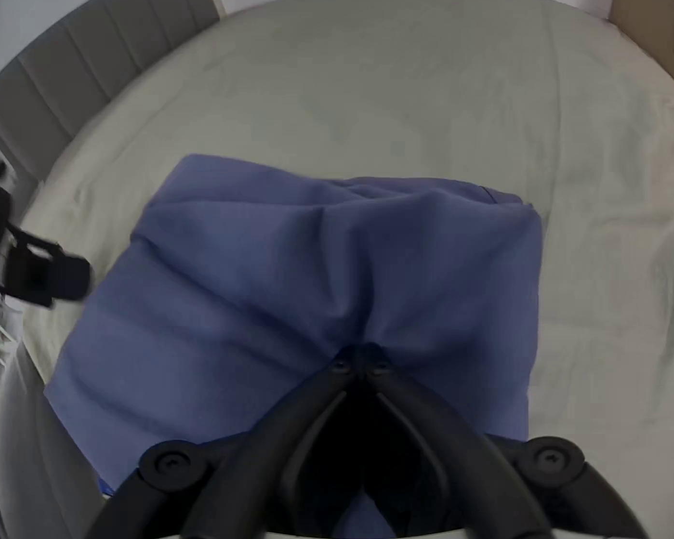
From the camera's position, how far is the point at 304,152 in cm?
17.4

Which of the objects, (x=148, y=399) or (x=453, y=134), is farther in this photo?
(x=453, y=134)

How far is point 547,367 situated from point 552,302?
1.17 inches

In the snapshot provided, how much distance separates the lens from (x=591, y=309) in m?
0.09

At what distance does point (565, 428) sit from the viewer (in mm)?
76

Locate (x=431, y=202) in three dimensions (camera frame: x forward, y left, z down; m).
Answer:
(0.120, -0.044, -0.031)

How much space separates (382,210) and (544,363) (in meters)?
0.10

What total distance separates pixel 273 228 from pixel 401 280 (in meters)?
0.07

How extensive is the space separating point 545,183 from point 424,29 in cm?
29.3

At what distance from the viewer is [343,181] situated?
15.3 centimetres

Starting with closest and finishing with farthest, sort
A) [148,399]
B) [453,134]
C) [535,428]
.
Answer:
[535,428] → [148,399] → [453,134]

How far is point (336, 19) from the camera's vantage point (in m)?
0.33

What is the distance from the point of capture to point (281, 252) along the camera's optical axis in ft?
0.43

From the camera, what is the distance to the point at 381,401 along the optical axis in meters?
0.08

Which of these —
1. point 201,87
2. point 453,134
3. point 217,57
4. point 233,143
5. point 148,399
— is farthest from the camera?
point 217,57

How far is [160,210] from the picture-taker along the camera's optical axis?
16.7 centimetres

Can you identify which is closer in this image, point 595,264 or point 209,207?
point 595,264

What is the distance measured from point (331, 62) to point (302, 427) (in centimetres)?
31.2

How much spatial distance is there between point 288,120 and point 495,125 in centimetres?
15.9

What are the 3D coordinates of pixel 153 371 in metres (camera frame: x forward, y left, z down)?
(0.130, 0.105, 0.061)

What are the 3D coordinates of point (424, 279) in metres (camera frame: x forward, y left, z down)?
(0.116, -0.038, 0.005)

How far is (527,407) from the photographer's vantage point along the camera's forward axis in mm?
88

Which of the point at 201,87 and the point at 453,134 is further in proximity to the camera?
the point at 201,87
